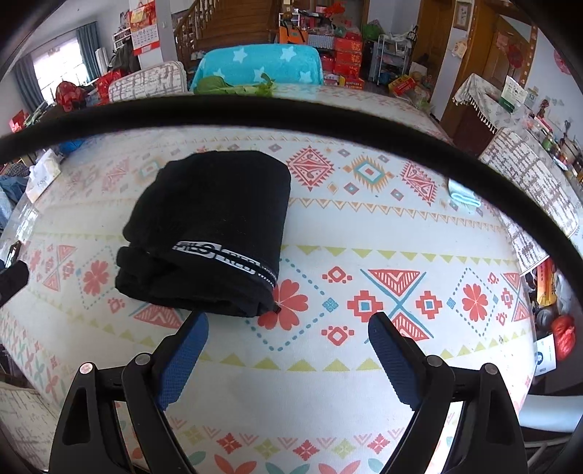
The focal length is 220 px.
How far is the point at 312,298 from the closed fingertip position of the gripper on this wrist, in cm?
8.5

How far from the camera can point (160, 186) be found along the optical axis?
19.8cm

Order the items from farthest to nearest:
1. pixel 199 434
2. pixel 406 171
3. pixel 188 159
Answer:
pixel 406 171 → pixel 188 159 → pixel 199 434

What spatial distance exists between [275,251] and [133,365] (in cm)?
14.5

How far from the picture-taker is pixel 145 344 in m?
0.178

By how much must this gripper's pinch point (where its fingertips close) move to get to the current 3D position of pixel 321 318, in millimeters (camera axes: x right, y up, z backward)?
(30, -26, -71)

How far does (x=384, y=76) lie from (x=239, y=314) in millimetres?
4016

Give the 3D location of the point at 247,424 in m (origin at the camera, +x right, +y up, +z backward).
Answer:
(-0.035, -0.149, -0.148)

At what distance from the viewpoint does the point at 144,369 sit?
60mm

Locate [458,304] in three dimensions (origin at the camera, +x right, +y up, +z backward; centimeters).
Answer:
(20.2, -6.3, -20.3)

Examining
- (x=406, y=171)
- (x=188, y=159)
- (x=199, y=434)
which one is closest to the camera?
(x=199, y=434)

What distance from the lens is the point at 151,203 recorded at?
0.613ft

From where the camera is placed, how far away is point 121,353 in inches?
6.67

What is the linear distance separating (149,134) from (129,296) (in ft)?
1.312

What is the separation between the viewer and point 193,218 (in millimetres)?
181

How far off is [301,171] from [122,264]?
257 mm

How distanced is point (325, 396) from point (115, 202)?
15.50 inches

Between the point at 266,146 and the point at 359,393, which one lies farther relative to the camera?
the point at 266,146

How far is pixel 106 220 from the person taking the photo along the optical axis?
26.0cm

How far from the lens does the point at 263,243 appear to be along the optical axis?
0.599ft

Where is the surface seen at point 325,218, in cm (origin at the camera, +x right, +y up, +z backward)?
(4.5, 3.8, -26.1)

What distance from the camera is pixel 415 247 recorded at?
24.3 centimetres

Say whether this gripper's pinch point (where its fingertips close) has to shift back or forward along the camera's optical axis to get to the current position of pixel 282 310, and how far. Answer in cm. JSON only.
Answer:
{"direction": "forward", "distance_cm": 7.5}

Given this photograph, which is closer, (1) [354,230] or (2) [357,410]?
(2) [357,410]

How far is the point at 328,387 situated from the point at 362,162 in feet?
1.034

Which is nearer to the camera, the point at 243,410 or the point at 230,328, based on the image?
the point at 243,410

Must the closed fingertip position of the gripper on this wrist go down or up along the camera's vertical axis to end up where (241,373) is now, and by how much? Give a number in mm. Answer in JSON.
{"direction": "down", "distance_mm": 71}
